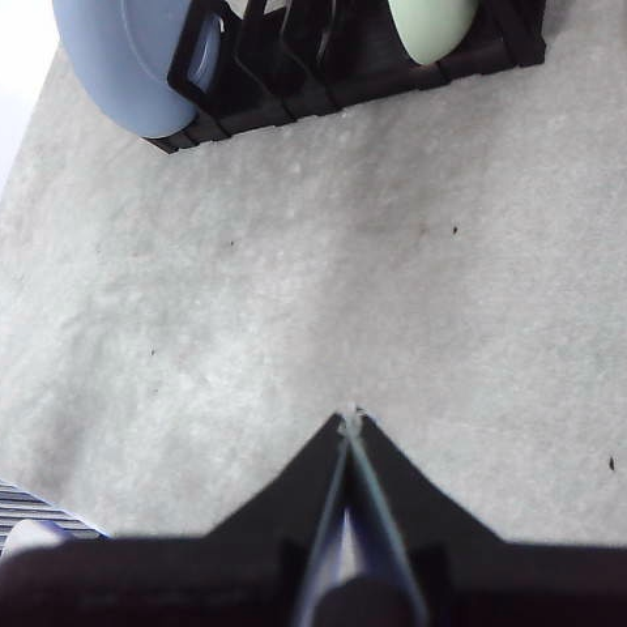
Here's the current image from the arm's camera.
Starting from the current fingertip position, how should the arm move in the gripper frame to reach the cream yellow plate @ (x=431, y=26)? Give it in cm. Answer in a sentence.
The fingertips will meet the cream yellow plate after a gripper-frame move of 4 cm right, 10 cm up and 25 cm forward.

